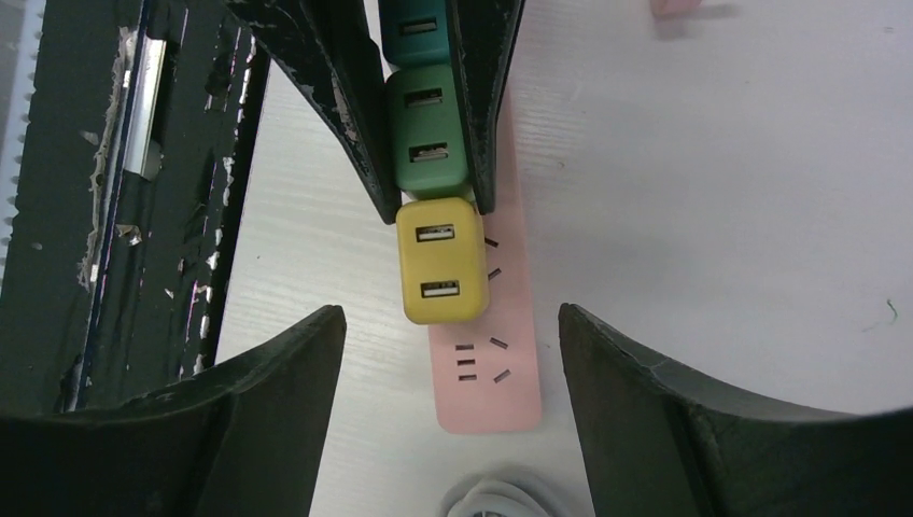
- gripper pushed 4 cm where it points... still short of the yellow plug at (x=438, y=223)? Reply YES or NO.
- NO
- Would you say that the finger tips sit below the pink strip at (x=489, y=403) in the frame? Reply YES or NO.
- NO
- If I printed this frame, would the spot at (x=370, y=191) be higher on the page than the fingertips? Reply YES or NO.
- YES
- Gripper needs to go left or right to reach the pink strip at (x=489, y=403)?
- right
